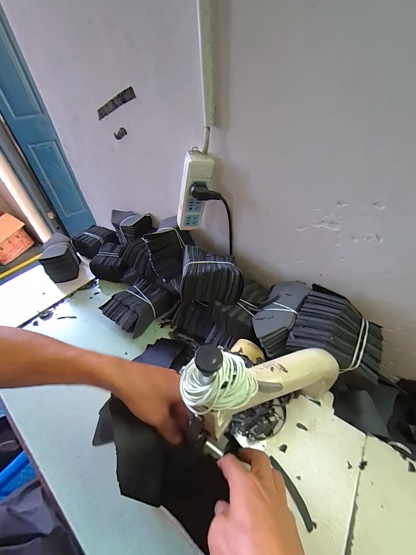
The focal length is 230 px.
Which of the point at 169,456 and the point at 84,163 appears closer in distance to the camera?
the point at 169,456

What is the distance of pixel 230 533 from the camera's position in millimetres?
180

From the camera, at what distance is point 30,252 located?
2213mm

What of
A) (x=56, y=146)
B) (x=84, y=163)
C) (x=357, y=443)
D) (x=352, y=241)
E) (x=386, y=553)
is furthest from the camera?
(x=56, y=146)

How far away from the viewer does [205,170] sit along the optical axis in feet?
1.461

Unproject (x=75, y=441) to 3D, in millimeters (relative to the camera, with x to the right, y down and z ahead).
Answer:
(-262, 324, 448)

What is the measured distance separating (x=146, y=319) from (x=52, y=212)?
7.300ft

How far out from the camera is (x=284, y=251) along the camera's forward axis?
1.579 ft

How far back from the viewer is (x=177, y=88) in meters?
0.470

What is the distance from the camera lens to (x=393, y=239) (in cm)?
34.3

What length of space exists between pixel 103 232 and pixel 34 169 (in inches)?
70.07

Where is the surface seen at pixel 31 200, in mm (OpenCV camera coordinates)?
(-1688, -736, 2172)

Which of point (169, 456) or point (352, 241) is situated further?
point (352, 241)

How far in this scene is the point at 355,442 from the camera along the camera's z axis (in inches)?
12.55

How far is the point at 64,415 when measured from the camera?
0.482 m

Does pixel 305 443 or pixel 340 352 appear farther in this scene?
pixel 340 352

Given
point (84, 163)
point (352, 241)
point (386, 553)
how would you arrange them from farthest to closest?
point (84, 163) > point (352, 241) > point (386, 553)

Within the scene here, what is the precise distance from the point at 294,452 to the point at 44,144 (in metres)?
2.457

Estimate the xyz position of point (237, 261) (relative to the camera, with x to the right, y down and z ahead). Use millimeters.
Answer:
(79, -43, 598)

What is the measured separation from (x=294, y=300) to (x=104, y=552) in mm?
503

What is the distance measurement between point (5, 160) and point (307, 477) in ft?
9.405

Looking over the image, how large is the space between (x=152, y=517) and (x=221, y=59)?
0.737 meters

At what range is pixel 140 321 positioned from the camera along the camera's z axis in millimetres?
583
